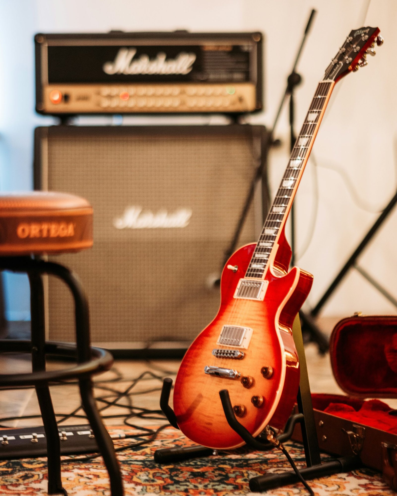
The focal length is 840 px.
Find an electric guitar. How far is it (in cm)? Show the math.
Position in the image: (260, 304)
Opposite edges: (212, 447), (355, 30)
Size in the image = sqrt((355 - 212)^2 + (447 - 30)^2) = 441 px
Real size: about 96.0 cm
Depth = focal length * real size / size in the image = 840 * 96.0 / 441 = 182.9 cm
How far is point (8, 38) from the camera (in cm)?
343.2
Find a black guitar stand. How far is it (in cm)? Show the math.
Position in the image: (261, 439)
Opposite edges: (169, 421), (358, 458)
Size in the image = sqrt((358 - 169)^2 + (458 - 421)^2) = 193 px
Real size: about 42.3 cm
Depth = focal length * real size / size in the image = 840 * 42.3 / 193 = 184.1 cm
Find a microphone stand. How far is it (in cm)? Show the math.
Position in the image: (270, 140)
Opposite edges: (312, 11), (319, 351)
Size in the image = sqrt((319 - 312)^2 + (351 - 11)^2) = 340 px
Real size: about 110.3 cm
Depth = focal length * real size / size in the image = 840 * 110.3 / 340 = 272.5 cm
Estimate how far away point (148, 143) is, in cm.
273.5
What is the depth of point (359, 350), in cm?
214.8
